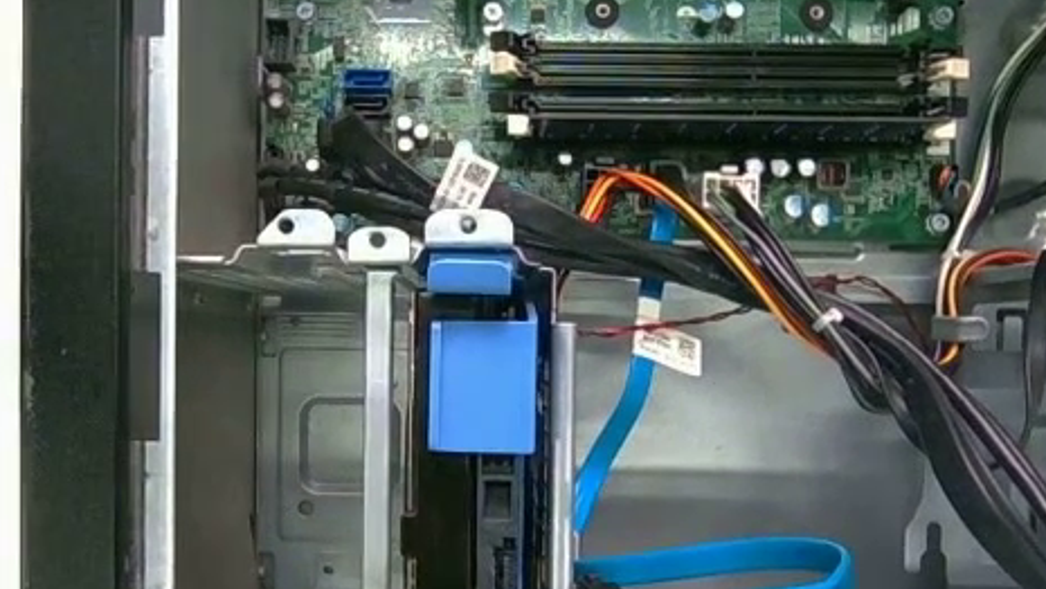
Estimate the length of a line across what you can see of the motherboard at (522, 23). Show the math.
Real span ≈ 24.4 cm
Endpoints: (266, 23), (959, 23)
Span in the image = 959 − 266 = 693 px
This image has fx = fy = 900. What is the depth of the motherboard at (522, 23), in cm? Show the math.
Distance from the camera = focal length × real span / span in the image = 900 × 24.4 / 693 = 31.7 cm
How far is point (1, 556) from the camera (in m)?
0.344
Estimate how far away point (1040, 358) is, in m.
0.246
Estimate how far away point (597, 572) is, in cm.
22.1
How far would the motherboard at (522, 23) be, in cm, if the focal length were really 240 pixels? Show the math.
Distance from the camera = focal length × real span / span in the image = 240 × 24.4 / 693 = 8.5 cm
